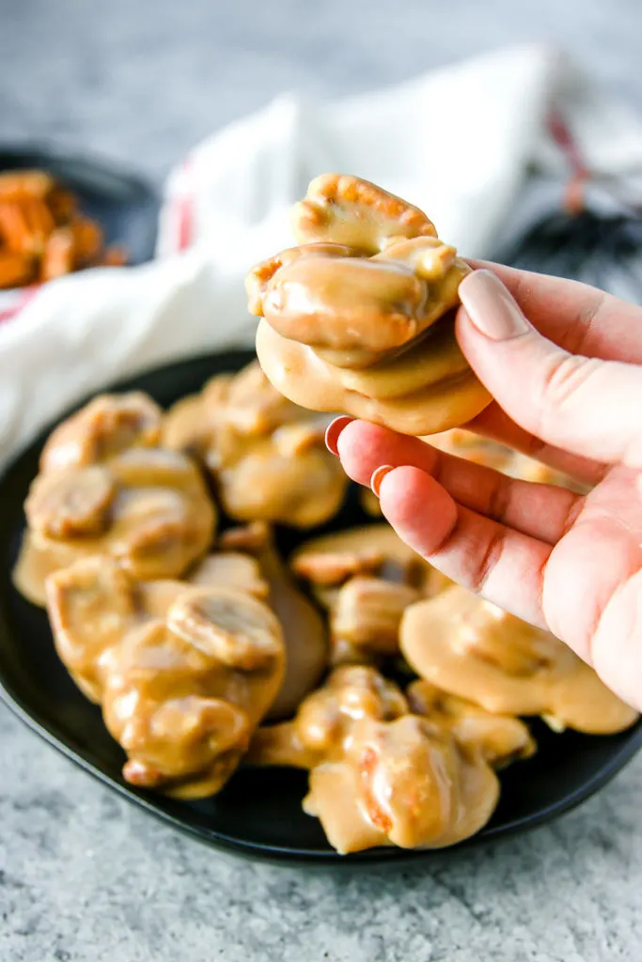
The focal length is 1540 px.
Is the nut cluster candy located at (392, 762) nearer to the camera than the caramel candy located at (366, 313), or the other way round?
The caramel candy
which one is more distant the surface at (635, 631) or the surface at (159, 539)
The surface at (159, 539)
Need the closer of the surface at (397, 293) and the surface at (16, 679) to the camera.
The surface at (397, 293)
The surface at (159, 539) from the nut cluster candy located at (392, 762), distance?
About 9.2 centimetres
